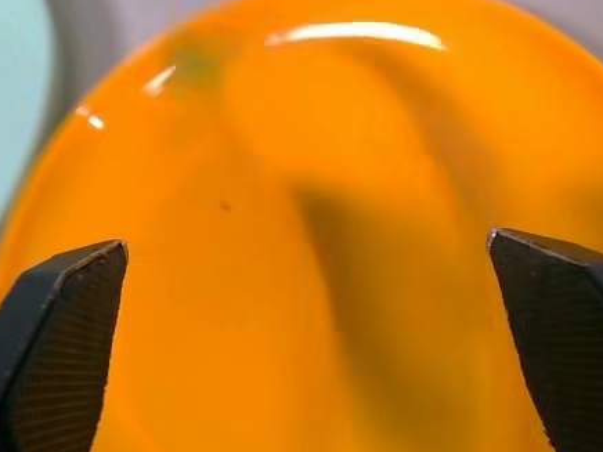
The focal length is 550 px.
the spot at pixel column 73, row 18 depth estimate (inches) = 8.7
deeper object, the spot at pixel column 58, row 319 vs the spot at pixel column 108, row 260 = spot at pixel column 108, row 260
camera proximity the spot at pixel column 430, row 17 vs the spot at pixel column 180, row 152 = spot at pixel column 430, row 17
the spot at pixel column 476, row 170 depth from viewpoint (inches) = 6.1
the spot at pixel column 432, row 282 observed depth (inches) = 5.9
